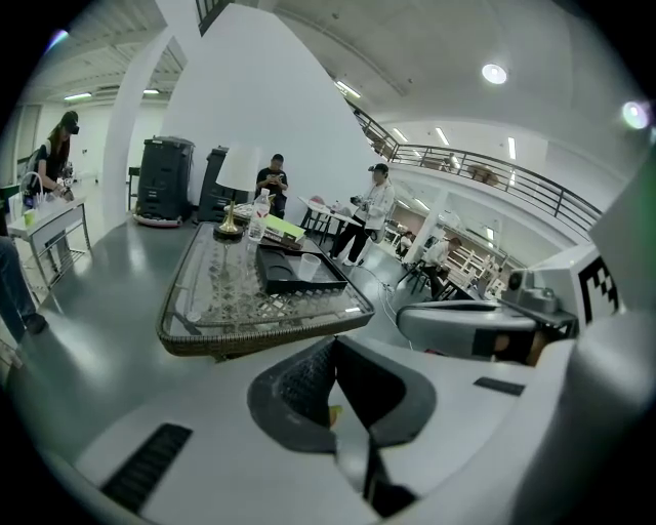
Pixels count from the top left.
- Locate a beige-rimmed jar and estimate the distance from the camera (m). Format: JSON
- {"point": null, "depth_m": null}
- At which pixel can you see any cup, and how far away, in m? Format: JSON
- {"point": [310, 269], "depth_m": 0.51}
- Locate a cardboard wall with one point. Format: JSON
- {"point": null}
